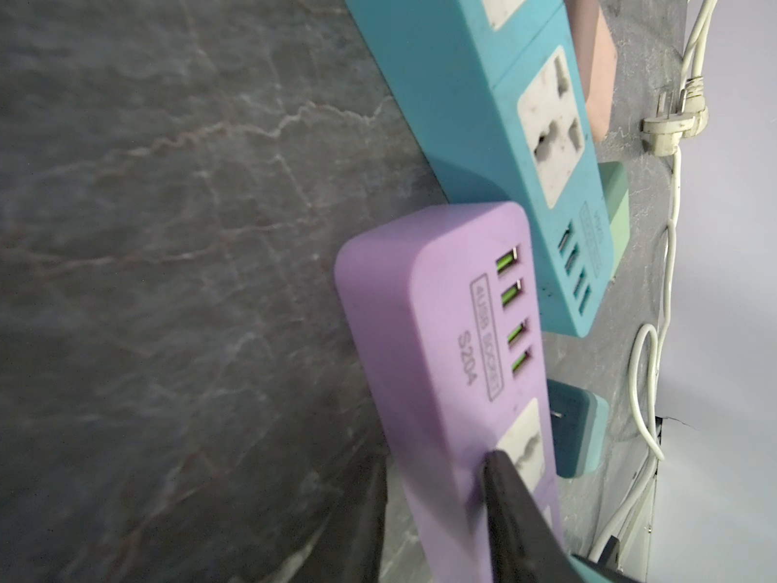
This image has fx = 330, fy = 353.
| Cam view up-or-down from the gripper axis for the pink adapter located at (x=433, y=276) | up |
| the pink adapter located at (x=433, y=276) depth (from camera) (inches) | 2.8 |
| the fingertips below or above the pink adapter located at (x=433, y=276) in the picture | below |
